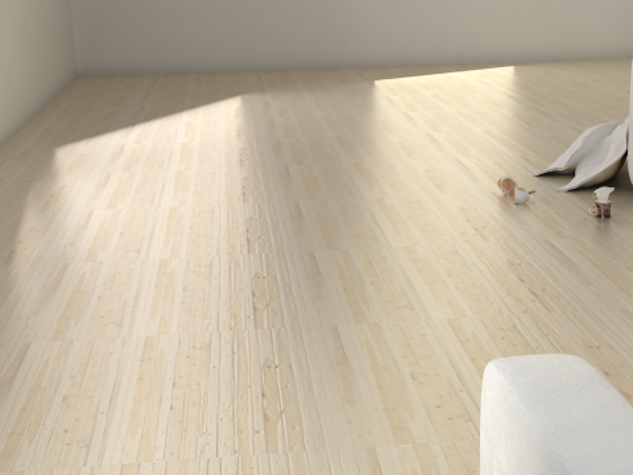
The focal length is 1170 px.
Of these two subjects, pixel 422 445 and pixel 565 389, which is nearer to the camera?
pixel 565 389

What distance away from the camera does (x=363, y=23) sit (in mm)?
10898

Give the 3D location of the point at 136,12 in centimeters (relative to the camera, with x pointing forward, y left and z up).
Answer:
(1072, 162, 203)

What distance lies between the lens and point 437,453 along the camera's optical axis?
2592mm

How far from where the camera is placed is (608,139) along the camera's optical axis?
541 centimetres

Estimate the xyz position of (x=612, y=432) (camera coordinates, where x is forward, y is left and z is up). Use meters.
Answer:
(1.28, -0.33, -0.22)

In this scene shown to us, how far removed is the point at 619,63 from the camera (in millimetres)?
10656

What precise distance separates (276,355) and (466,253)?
1232 mm

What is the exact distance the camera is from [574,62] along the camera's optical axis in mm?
10876

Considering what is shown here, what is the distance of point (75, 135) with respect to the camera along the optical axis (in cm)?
733

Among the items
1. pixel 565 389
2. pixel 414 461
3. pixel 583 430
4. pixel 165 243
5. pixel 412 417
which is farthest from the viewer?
pixel 165 243

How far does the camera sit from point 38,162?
6401 millimetres

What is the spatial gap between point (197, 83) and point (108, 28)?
132cm

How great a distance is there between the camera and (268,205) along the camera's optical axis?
5.18 meters

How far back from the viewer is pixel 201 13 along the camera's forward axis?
10769 millimetres

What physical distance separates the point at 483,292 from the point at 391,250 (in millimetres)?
639

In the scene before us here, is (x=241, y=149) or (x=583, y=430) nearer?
(x=583, y=430)

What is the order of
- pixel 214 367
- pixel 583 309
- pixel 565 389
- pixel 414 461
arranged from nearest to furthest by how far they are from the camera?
pixel 565 389
pixel 414 461
pixel 214 367
pixel 583 309

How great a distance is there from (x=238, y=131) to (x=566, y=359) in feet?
19.4

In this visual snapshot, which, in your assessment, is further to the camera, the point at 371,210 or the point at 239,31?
the point at 239,31

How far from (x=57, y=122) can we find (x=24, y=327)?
14.9 feet

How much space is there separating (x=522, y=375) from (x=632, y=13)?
10247mm

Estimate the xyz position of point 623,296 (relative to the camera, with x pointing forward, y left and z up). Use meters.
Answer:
(3.69, -0.98, -0.19)
